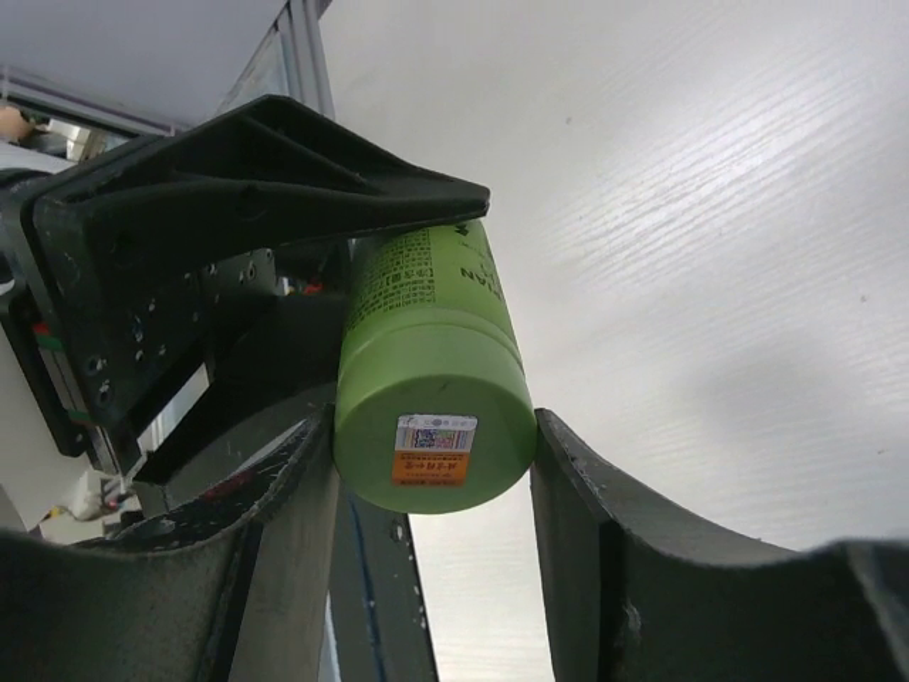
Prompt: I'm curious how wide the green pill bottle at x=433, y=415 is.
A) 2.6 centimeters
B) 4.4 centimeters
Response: B)

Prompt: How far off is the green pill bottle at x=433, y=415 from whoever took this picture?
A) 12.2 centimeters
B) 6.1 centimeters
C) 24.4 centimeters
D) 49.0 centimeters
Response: A)

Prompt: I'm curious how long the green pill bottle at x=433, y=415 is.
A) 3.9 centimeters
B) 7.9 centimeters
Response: B)

